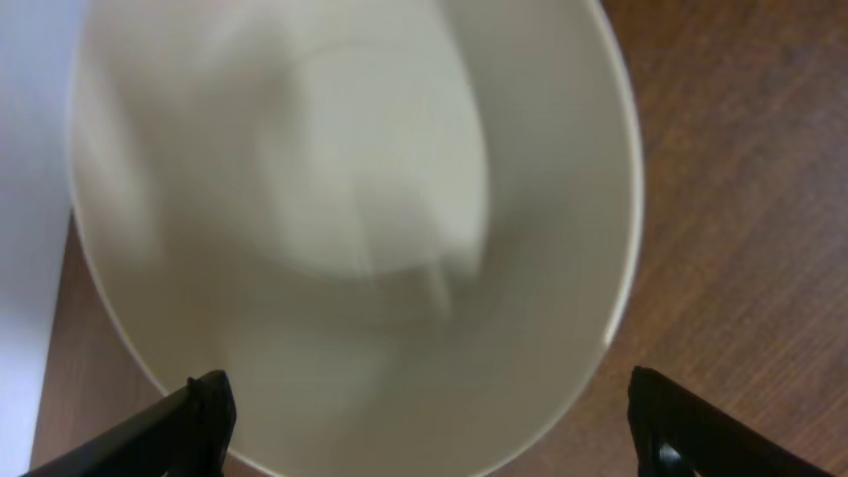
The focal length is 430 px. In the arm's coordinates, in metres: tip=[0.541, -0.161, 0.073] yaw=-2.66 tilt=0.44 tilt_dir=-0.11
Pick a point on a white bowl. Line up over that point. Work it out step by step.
White bowl: pixel (384, 390)
Where the gripper would land: (492, 296)
Error right in the picture ≈ -0.044 m
Error up in the picture ≈ -0.047 m
Picture right, in the arm's axes = (cos(yaw), sin(yaw)) = (cos(-2.66), sin(-2.66)) = (-0.886, -0.463)
Picture up, in the arm's axes = (-sin(yaw), cos(yaw)) = (0.463, -0.886)
Move = error right × picture right + error up × picture up = -0.044 × (-0.886, -0.463) + (-0.047) × (0.463, -0.886) = (0.017, 0.062) m
Goal = tip + move = (0.541, -0.161) + (0.017, 0.062) = (0.558, -0.099) m
Distance to move = √(0.017² + 0.062²) = 0.064 m
Lined up already (within 0.02 m)? 0.064 ≥ 0.02, so no
